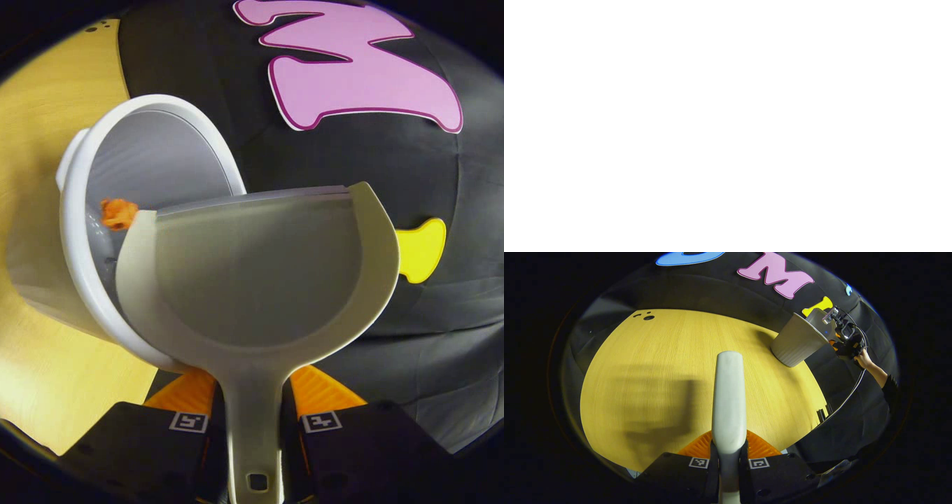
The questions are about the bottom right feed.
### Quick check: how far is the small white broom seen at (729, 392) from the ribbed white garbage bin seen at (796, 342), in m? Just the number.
0.377

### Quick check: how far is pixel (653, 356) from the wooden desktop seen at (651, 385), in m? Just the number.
0.091

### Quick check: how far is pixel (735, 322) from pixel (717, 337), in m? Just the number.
0.214

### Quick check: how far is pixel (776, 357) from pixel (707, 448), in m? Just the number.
0.467

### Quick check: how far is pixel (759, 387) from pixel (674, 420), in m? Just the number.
0.240

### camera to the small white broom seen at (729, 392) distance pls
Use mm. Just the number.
116

